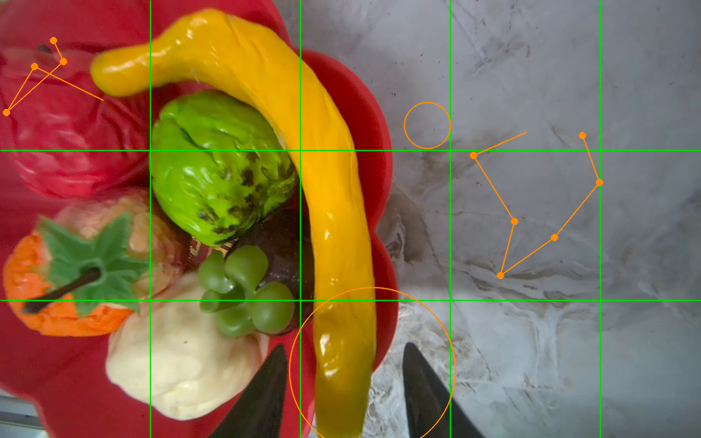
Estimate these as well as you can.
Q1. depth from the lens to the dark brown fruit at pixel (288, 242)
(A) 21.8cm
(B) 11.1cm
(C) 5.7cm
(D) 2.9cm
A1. B

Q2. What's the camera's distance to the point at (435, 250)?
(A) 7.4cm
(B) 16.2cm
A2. B

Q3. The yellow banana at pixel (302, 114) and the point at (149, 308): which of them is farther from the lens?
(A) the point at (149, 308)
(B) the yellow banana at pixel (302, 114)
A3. A

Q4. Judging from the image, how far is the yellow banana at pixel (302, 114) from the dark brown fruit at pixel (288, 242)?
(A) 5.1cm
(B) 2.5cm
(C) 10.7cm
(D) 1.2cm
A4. A

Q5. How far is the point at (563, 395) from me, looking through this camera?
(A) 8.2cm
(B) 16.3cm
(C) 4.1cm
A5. B

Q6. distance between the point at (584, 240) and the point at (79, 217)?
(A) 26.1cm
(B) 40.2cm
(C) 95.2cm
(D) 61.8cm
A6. A

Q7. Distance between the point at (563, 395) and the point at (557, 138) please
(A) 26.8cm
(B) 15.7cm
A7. B

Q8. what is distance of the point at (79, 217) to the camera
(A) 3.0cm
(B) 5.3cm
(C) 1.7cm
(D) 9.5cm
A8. D

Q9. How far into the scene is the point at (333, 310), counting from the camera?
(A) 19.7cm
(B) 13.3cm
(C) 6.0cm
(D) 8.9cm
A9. D

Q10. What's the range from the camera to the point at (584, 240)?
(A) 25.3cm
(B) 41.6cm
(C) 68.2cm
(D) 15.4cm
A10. D

